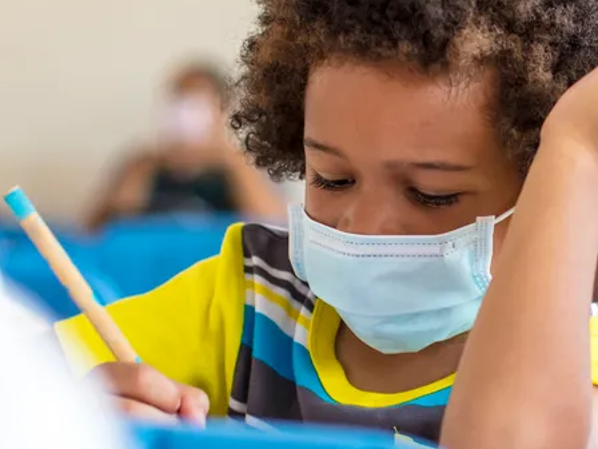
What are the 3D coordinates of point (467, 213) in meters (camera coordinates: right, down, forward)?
(0.13, -0.01, 1.26)

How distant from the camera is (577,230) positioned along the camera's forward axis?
112 centimetres

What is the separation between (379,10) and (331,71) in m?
0.06

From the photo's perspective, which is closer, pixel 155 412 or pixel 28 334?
pixel 28 334

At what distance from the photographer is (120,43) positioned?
543 centimetres

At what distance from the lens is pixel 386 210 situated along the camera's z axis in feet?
4.11

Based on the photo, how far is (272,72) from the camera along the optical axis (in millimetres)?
1443

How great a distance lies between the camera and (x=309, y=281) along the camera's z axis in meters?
1.31

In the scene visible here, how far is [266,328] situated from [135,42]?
4.17 meters

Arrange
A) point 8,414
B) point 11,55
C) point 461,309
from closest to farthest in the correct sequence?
1. point 8,414
2. point 461,309
3. point 11,55

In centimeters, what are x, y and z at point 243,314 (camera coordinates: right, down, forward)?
(-5, 7, 136)

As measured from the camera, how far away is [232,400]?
1.34 meters

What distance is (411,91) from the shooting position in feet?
3.99

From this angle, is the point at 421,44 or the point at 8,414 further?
the point at 421,44

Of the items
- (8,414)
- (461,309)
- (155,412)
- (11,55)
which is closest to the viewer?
(8,414)

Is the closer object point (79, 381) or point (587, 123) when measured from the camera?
point (79, 381)

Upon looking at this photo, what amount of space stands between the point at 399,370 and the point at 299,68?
0.86 ft

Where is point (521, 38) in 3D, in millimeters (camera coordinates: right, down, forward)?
(168, -141, 1265)

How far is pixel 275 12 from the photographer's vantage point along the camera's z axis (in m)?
1.40

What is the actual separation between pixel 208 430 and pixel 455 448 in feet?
1.43

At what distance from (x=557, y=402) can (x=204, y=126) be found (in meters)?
4.19

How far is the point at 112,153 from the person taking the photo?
549cm

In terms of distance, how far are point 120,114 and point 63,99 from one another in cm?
20
